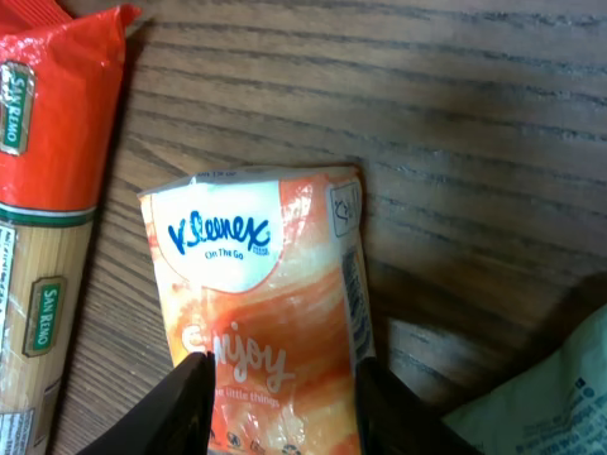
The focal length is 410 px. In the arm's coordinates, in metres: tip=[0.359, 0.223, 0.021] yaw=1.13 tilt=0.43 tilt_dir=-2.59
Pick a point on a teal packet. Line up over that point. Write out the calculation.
Teal packet: pixel (601, 402)
Spot straight below the gripper: (283, 376)
Offset right in the picture: about 0.061 m
Offset up in the picture: about 0.008 m, after correcting for the viewing angle (in raw pixels, the point is below the landing spot)
Picture right, in the arm's axes = (cos(yaw), sin(yaw)) = (cos(1.13), sin(1.13)) = (0.427, 0.904)
Picture up, in the arm's axes = (-sin(yaw), cos(yaw)) = (-0.904, 0.427)
Move = offset right * picture right + offset up * picture up = 0.061 * (0.427, 0.904) + 0.008 * (-0.904, 0.427) = (0.019, 0.059) m
Goal = tip + move = (0.359, 0.223) + (0.019, 0.059) = (0.378, 0.282) m
Length of the move = sqrt(0.019^2 + 0.059^2) = 0.062 m
Lined up already (within 0.02 m)? 0.062 >= 0.02, so no
